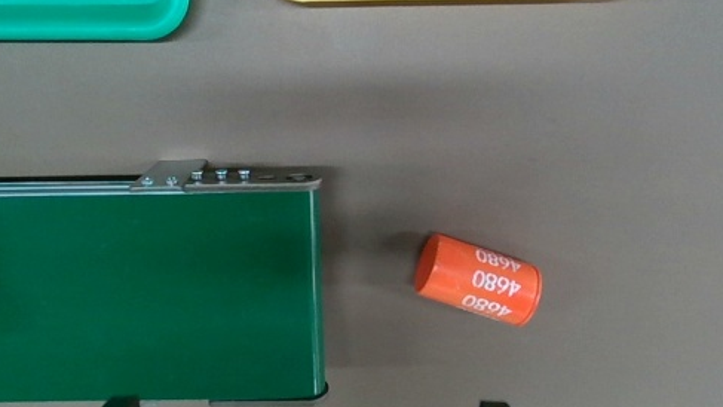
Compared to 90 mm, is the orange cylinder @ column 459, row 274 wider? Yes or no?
no
